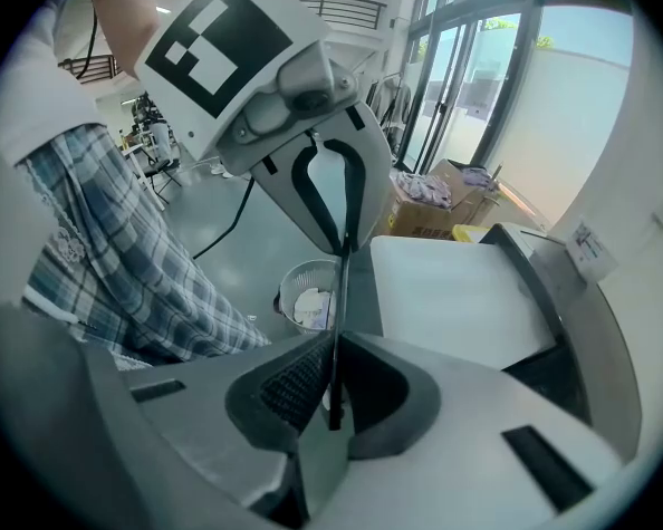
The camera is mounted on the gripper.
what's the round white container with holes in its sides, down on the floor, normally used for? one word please trash
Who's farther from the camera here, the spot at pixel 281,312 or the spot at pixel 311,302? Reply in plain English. The more distant is the spot at pixel 311,302.
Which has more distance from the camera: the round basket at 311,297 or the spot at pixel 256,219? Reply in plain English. It would be the spot at pixel 256,219.
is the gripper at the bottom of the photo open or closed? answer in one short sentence it's nearly closed, with its fingers close together around something thin.
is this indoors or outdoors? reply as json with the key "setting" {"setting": "indoors"}
